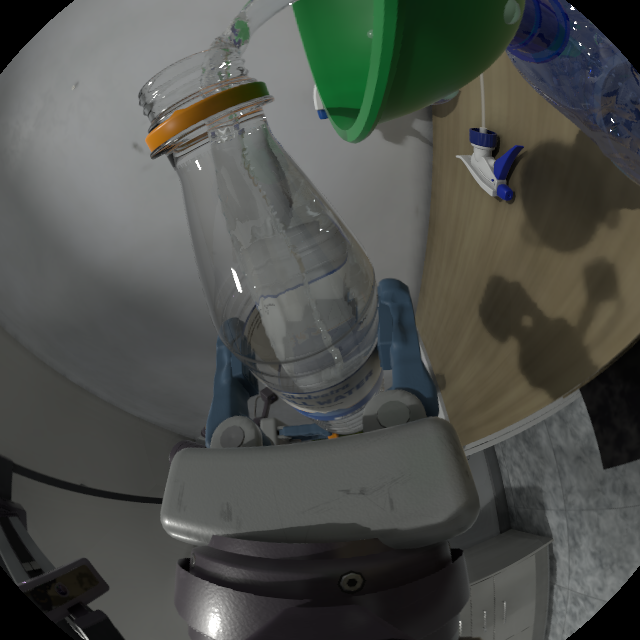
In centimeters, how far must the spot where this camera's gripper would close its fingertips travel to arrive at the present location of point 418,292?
56.6

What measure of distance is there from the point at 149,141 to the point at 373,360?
102mm

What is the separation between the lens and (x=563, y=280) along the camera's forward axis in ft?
0.47

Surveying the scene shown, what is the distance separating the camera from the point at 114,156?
0.787 feet

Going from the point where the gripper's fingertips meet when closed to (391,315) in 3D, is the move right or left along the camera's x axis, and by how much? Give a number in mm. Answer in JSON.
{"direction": "right", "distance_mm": 33}

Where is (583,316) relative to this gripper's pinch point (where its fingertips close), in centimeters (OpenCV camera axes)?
(23.9, -0.1, 0.1)

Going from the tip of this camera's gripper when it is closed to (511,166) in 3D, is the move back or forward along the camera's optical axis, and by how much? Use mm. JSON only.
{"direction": "forward", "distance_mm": 42}

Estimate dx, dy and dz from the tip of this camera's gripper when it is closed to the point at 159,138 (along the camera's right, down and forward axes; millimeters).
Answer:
(-28, -34, -92)

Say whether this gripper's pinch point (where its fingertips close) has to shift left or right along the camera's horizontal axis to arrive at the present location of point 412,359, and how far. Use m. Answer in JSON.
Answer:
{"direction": "right", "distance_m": 0.035}

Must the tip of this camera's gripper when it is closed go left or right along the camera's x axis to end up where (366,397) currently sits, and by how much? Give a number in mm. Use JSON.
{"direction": "right", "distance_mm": 28}

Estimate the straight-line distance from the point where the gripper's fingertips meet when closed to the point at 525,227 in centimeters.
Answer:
25.1

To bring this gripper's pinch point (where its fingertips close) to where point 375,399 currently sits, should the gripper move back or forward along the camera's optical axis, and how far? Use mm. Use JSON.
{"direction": "back", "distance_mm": 56}

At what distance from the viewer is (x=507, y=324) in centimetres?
25.5

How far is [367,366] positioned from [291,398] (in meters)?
0.03

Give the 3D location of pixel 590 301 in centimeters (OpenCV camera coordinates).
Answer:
(23.1, -1.6, 11.3)

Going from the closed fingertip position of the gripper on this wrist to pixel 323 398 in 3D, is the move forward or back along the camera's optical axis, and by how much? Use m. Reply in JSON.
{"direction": "back", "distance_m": 0.029}

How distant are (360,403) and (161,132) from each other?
12.8cm

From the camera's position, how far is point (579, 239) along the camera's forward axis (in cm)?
11.2

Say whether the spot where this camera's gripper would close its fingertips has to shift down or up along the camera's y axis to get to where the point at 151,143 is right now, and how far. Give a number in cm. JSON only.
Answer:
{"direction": "up", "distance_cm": 3.5}

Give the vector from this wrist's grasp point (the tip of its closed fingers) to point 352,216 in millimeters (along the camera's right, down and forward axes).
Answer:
(65, -192, 301)
